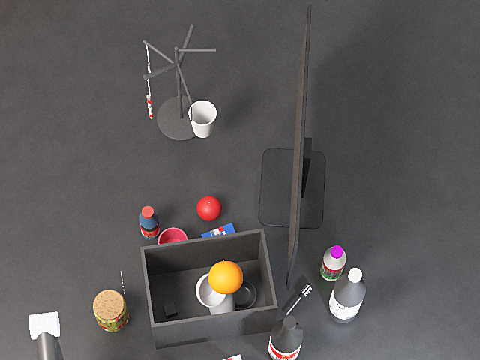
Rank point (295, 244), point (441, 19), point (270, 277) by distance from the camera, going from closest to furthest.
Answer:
point (295, 244) → point (270, 277) → point (441, 19)

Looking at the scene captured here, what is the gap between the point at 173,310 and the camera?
9.593 ft

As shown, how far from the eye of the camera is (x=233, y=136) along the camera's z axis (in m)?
3.138

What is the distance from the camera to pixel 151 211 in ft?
9.507

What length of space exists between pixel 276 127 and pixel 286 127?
2.8 centimetres

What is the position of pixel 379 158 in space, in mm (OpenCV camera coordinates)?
(375, -57, 3122)

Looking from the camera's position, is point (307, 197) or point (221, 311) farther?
point (307, 197)

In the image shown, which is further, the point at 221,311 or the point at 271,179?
the point at 271,179

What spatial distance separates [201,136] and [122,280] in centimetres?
42.0

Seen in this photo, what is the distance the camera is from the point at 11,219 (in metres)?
3.041

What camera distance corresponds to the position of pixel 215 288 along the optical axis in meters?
2.784

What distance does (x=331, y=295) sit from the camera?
2.860m

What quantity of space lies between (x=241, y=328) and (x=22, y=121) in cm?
83.8

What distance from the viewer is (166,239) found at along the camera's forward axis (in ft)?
9.891

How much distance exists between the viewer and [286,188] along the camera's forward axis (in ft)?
10.089

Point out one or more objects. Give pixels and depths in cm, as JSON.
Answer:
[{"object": "monitor", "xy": [283, 172], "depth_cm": 309.1}]

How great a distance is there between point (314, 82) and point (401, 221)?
0.461 m

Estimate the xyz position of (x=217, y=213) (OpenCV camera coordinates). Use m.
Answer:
(-0.059, 0.086, 3.007)
